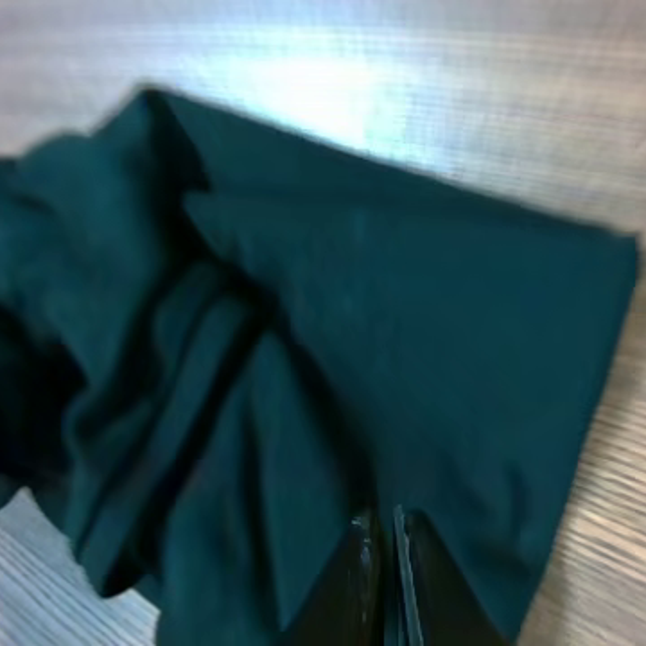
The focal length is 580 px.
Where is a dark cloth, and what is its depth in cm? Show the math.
Pixel: (203, 329)
Opposite edges: (122, 589), (266, 127)
Span in the image = √((266 − 122)² + (589 − 127)²) = 484 px
Physical span ≈ 19.0 cm
Distance from the camera = focal length × physical span / span in the image = 580 × 19.0 / 484 = 22.8 cm
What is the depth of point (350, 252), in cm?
20.8
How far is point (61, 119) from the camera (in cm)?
28.9
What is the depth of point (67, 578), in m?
0.288
